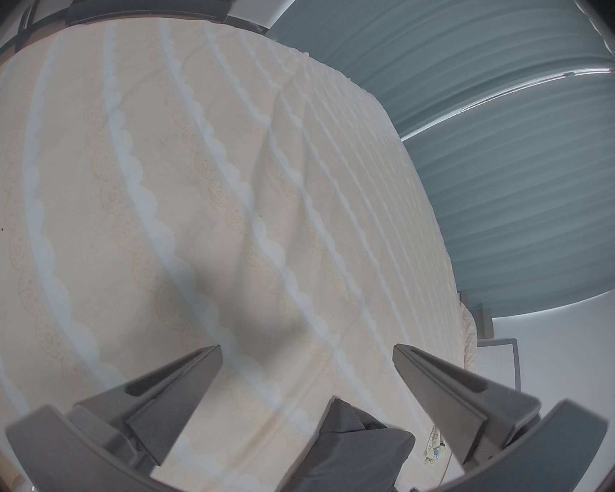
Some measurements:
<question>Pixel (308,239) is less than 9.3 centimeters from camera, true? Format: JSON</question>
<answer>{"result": false}</answer>
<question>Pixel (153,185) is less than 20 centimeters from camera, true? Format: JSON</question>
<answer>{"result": true}</answer>
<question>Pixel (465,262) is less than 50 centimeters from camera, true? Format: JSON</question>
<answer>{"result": false}</answer>
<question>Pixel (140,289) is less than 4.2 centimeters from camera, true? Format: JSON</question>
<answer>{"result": false}</answer>
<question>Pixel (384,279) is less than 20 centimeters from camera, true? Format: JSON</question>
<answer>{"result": false}</answer>
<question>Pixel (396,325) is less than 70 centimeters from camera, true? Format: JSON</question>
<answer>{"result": true}</answer>
